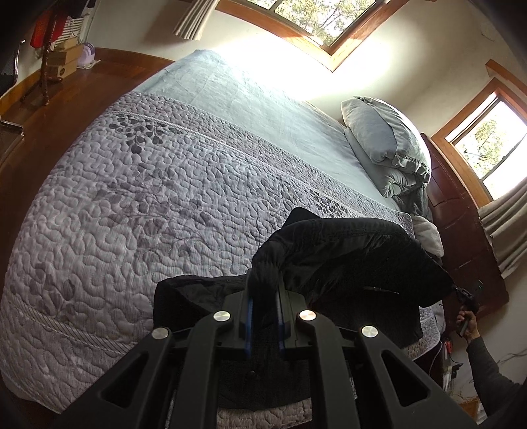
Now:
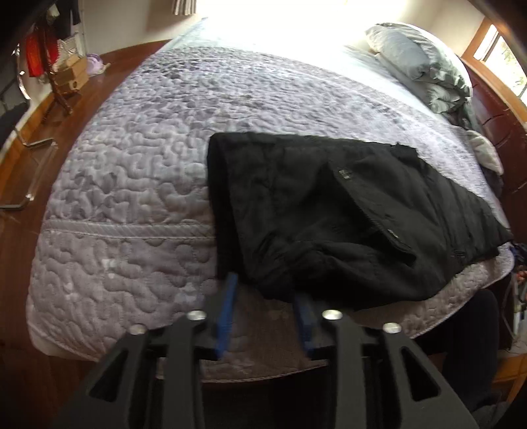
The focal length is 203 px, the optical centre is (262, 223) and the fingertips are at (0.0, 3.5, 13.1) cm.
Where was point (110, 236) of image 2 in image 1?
[74, 338]
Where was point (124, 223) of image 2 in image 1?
[85, 332]
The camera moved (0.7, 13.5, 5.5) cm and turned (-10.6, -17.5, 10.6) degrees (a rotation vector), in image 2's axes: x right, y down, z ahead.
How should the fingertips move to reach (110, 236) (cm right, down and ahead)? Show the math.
Same point in image 1: (74, 338)
Lens distortion: too large to triangulate
Depth by eye ≈ 16.5 cm
Right of the camera ≈ -15.7 cm
Down from the camera ≈ 1.3 cm
From the fingertips = (right, down, depth) − fingertips = (-15.7, 1.3, 16.5) − (0.0, 3.5, 13.1) = (-15.7, -2.2, 3.4) cm
Would the fingertips close on that exact spot? no
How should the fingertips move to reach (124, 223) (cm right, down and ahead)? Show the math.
Same point in image 1: (85, 332)
Lens distortion: too large to triangulate
Depth by eye ≈ 17.3 cm
Right of the camera ≈ -14.2 cm
Down from the camera ≈ 0.0 cm
From the fingertips = (right, down, depth) − fingertips = (-14.2, 0.0, 17.3) − (0.0, 3.5, 13.1) = (-14.2, -3.5, 4.2) cm
Would the fingertips close on that exact spot? no
